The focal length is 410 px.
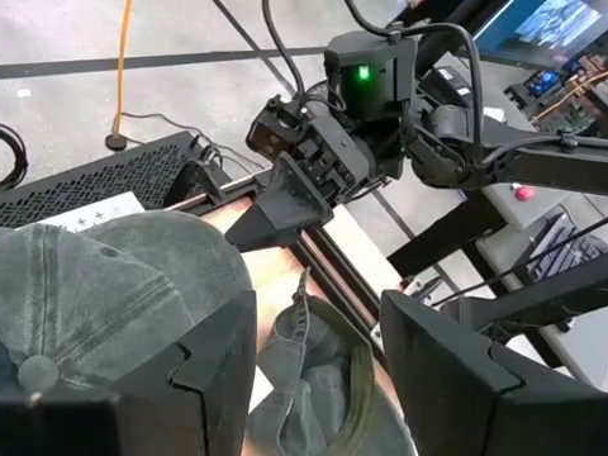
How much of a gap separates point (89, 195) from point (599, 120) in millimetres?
3362

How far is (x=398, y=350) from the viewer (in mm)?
94

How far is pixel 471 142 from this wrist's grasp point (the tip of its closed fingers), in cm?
30.0

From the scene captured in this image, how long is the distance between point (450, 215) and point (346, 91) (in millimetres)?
651

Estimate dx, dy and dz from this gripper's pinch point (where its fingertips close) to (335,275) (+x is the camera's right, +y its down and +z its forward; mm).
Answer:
(44, 54, 532)

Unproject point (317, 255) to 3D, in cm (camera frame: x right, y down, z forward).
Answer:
(1.9, 4.3, 64.5)

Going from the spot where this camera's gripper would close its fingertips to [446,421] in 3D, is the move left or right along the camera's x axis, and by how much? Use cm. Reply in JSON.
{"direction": "right", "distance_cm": 2.2}

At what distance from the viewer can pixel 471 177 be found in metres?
0.370

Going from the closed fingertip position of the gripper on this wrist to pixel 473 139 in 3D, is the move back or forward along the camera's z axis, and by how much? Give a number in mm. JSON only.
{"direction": "forward", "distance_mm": 250}

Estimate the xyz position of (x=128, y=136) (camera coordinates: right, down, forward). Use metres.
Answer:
(-0.731, -0.382, 1.665)

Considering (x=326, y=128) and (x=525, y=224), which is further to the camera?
(x=525, y=224)

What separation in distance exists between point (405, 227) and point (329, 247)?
1.863 meters

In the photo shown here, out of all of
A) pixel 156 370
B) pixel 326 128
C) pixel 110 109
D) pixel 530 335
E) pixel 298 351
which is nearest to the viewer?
pixel 156 370

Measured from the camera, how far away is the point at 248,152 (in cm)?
204.5

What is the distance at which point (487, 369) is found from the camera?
2.59 inches

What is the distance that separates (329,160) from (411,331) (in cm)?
21.8

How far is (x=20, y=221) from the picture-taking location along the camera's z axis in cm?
69.9

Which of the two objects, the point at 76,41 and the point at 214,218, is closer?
the point at 214,218

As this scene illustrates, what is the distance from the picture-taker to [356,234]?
0.744 metres

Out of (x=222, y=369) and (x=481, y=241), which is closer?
(x=222, y=369)

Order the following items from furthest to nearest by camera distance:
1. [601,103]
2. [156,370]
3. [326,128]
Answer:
[601,103] > [326,128] > [156,370]

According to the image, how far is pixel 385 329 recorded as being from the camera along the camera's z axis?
10.3 centimetres

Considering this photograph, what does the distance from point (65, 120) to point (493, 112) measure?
146.9 cm

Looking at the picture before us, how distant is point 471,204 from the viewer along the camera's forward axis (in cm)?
88.3

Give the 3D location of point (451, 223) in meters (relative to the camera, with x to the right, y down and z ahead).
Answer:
(0.322, -0.009, 0.921)

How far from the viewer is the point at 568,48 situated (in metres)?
1.173

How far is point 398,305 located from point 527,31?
1022 mm
